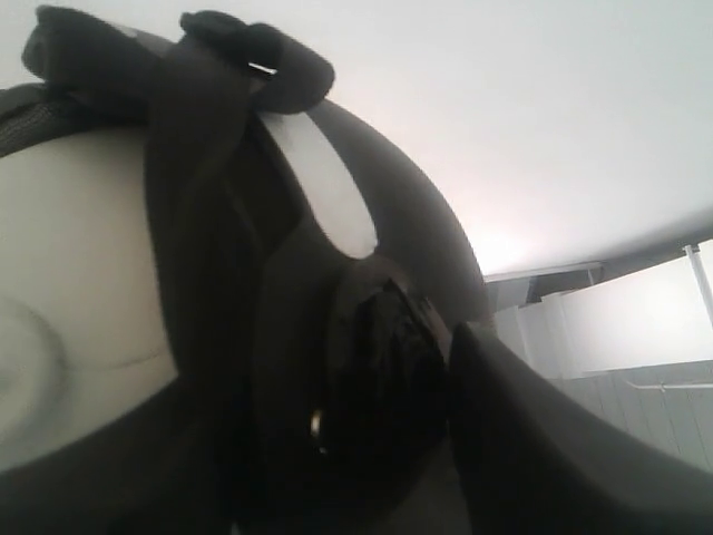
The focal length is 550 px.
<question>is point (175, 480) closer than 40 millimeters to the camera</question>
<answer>No</answer>
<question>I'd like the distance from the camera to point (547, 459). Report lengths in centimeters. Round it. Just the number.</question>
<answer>7</answer>
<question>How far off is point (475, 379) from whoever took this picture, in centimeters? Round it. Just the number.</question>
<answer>9</answer>
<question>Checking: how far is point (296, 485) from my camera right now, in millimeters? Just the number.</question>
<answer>93</answer>
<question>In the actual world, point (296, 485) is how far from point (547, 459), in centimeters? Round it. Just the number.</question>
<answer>4</answer>
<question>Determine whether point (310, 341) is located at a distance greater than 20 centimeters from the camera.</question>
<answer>No</answer>
